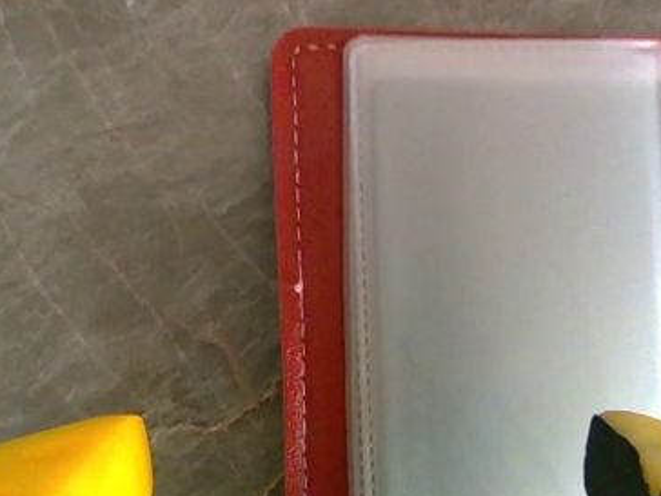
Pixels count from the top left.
The segment joining the spot at <376, 411> and the open card holder at <293, 295> has a length of 2.2 centimeters.
The direct distance between the spot at <333, 122> and the spot at <582, 389> works out to 5.8 centimeters.
Measured from the camera, the spot at <333, 122> is 10.9 centimeters away.
